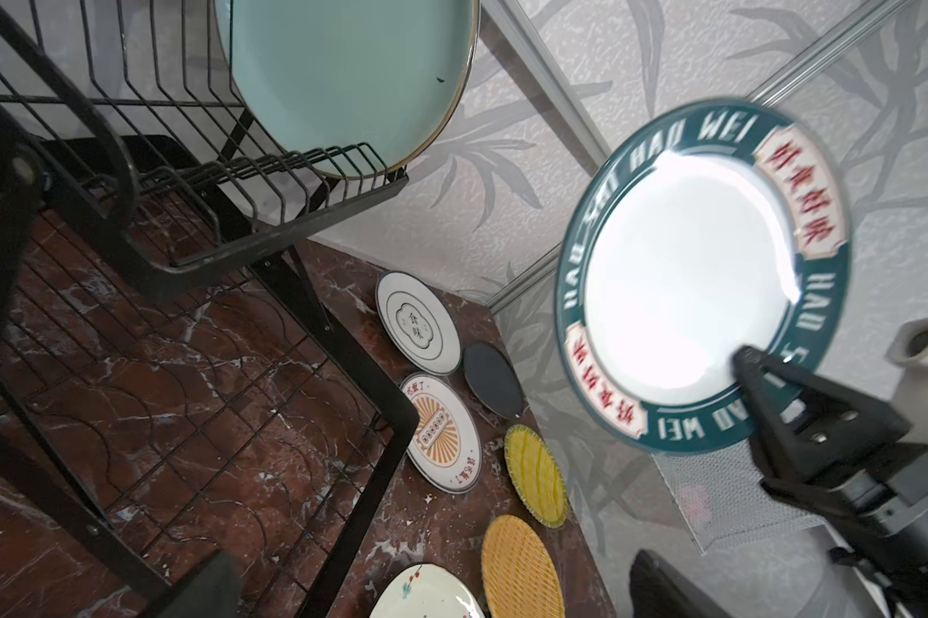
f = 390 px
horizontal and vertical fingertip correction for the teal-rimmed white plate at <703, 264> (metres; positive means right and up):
(+0.174, +0.019)
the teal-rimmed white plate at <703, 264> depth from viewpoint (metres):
0.254
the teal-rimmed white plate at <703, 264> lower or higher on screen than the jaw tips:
higher
